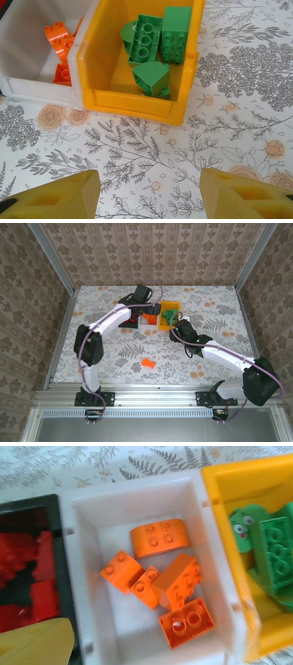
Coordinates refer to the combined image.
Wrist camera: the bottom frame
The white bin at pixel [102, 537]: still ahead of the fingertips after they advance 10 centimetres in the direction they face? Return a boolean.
True

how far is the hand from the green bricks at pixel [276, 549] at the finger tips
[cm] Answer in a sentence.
Measured at the fingertips, my distance to the green bricks at pixel [276, 549] is 15.9 centimetres.

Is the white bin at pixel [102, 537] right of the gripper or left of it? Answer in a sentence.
With respect to the fingers, the white bin at pixel [102, 537] is located on the left.

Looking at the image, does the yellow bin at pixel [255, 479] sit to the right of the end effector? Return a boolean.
True

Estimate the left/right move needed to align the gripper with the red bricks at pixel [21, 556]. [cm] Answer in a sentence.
Measured left/right from the fingertips, the red bricks at pixel [21, 556] sits 14.6 centimetres to the left.

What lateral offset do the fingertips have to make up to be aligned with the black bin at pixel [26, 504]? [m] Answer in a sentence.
The left-right offset of the black bin at pixel [26, 504] with respect to the end effector is 0.125 metres to the left.

